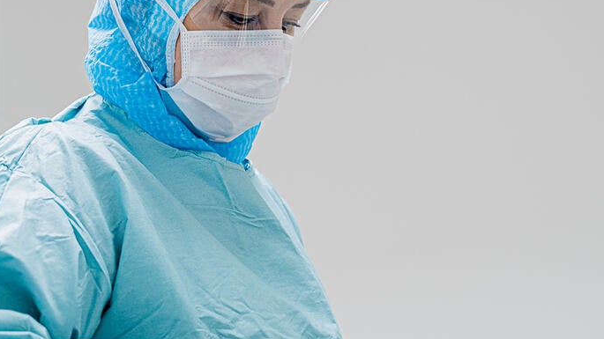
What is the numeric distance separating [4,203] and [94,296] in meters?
0.13

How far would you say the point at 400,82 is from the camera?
121 inches

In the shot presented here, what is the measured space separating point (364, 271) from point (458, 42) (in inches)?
29.4

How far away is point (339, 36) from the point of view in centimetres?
326

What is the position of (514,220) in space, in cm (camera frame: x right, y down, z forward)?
(59, 14, 278)

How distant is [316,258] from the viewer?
313 centimetres

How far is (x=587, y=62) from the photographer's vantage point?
9.00ft

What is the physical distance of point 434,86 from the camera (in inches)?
119

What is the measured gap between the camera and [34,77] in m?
3.38

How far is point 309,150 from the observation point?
10.6 feet

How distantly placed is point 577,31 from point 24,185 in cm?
211

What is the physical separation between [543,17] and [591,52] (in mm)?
193

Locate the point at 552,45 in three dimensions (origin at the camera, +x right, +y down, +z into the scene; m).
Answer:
(0.71, -0.35, 2.82)

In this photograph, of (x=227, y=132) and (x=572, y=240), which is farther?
(x=572, y=240)

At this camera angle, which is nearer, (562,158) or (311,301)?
(311,301)

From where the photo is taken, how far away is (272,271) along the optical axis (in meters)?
1.24

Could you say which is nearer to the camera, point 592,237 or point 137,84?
point 137,84

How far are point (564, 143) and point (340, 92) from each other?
0.78 metres

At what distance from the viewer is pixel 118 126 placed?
122 cm

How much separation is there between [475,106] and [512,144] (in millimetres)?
174

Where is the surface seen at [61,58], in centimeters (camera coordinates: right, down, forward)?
(-84, -39, 352)
